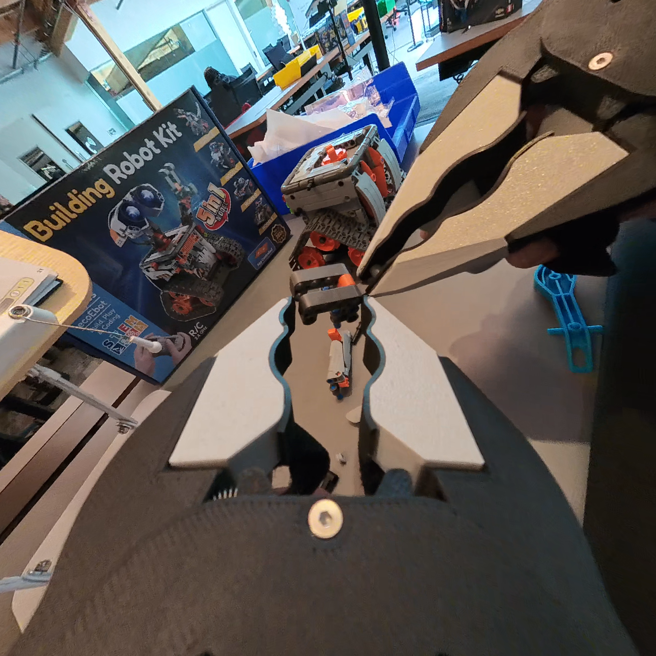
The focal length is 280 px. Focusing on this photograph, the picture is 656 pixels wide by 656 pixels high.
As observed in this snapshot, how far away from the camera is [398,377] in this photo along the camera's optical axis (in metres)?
0.08

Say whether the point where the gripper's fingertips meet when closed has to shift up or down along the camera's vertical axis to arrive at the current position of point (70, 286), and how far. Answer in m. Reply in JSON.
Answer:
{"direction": "up", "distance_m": 0.021}

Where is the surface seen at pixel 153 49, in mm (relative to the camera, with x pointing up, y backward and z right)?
(4951, -4890, -3105)

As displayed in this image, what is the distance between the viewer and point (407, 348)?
0.317ft

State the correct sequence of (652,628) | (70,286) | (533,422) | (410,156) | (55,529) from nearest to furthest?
(652,628) < (533,422) < (70,286) < (55,529) < (410,156)

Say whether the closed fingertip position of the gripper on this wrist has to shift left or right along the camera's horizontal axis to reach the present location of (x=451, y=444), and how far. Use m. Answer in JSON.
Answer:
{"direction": "right", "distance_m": 0.029}

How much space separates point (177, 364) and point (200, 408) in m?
0.37

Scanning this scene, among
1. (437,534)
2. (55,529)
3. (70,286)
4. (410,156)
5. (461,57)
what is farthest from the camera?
(461,57)

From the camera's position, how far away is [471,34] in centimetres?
114.9

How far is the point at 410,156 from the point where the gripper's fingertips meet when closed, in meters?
0.45

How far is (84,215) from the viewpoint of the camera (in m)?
0.29

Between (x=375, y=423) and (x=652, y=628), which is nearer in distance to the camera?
(x=375, y=423)

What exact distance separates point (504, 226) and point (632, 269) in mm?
156

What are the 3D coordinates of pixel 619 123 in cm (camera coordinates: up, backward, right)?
(6.8, -9.2, 9.7)

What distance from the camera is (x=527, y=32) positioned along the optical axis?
113 mm

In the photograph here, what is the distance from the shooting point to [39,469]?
1.298 ft

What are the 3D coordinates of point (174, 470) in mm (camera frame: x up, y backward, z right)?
(-32, -61, -34)

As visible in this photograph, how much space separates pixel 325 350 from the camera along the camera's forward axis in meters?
0.29

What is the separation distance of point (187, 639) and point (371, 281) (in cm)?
13.4

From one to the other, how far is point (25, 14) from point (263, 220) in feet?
24.39

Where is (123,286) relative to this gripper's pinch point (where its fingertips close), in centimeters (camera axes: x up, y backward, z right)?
(3.4, -17.9, -24.5)

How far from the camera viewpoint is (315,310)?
0.13m

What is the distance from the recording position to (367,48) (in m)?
2.62

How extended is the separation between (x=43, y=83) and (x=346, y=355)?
784.0cm

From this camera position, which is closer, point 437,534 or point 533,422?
point 437,534

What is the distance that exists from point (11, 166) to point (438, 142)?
7524mm

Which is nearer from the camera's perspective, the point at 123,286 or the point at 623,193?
the point at 623,193
